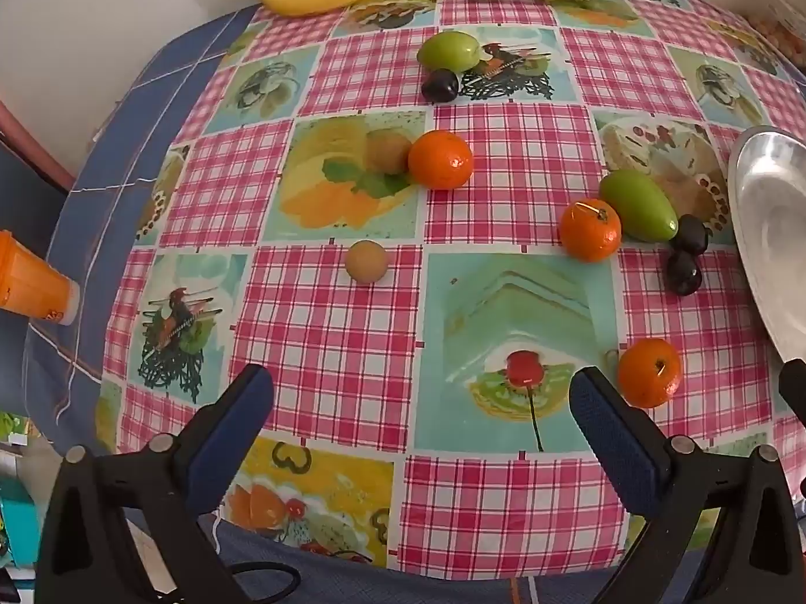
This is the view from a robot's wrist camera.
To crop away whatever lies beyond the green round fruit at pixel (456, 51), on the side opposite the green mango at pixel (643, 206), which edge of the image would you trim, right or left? left
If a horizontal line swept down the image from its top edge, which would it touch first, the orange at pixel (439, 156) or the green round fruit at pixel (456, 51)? the green round fruit
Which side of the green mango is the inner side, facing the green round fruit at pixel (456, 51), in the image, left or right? left
